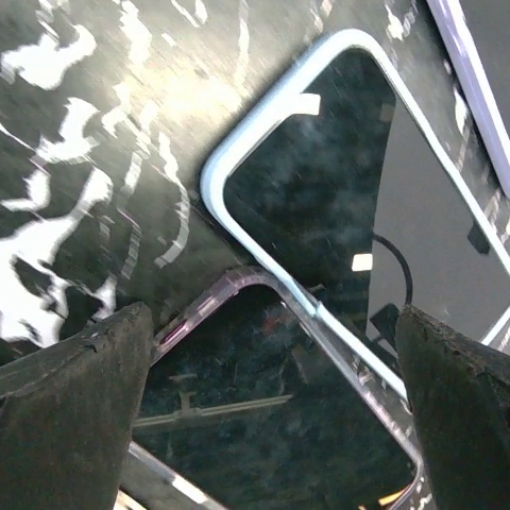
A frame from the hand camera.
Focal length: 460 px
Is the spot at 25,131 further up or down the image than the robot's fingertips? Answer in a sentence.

In the image, the spot at 25,131 appears further up.

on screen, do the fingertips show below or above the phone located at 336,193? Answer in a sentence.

The fingertips appear below the phone located at 336,193 in the image.

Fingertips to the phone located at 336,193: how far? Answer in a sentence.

Distance is 1.8 inches.

